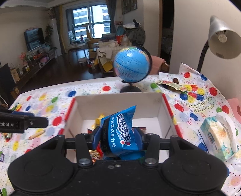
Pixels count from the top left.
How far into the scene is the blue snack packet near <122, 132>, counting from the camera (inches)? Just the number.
4.7

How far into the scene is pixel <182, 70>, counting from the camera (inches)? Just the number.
21.3

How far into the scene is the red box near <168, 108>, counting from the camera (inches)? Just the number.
10.8

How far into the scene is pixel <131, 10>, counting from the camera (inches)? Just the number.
81.8

